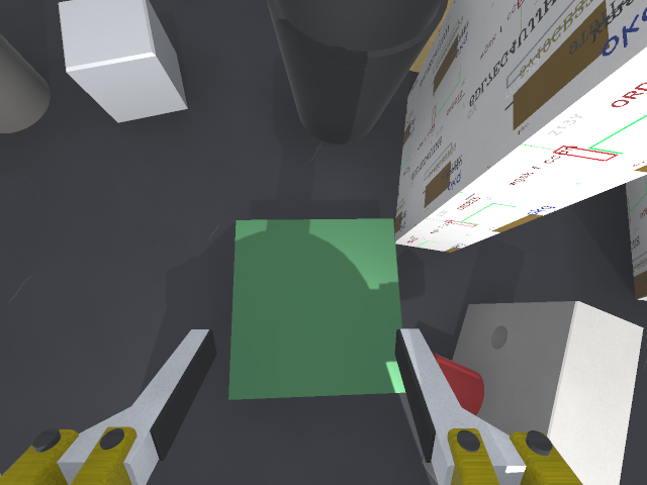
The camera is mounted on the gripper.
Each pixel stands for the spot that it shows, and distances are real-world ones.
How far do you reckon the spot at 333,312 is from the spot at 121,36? About 18.3 cm
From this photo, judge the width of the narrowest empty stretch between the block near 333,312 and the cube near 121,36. About 10.2 cm
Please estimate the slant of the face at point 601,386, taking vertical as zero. About 90°
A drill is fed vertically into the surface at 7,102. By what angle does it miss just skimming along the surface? About 6°
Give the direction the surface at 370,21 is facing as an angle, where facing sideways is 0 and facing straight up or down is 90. About 9°
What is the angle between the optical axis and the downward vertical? About 13°
